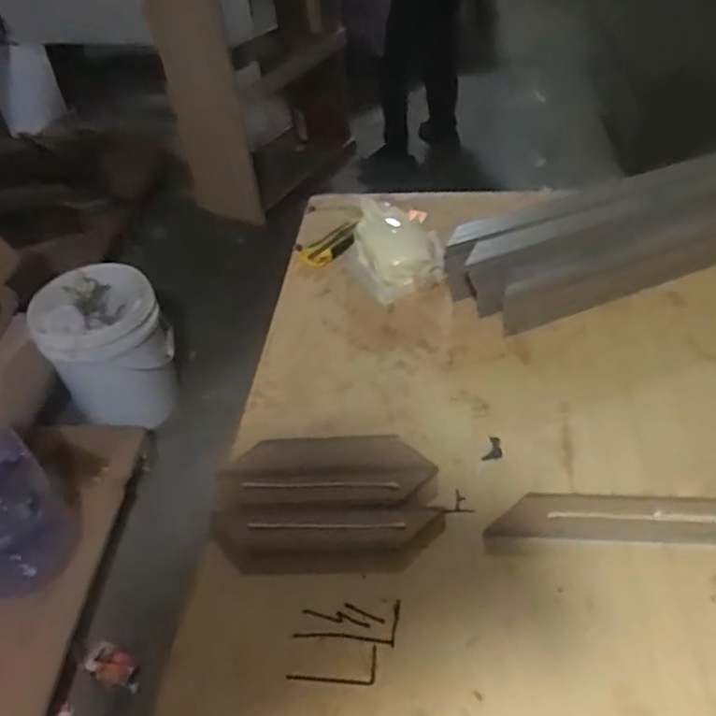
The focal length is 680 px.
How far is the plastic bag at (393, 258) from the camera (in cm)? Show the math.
Edges: (387, 202), (387, 304)
Physical size ≈ 13.7 cm
Size in the image = 304 - 202 = 102 px
Distance from the camera = focal length × physical size / size in the image = 680 × 13.7 / 102 = 91.3 cm
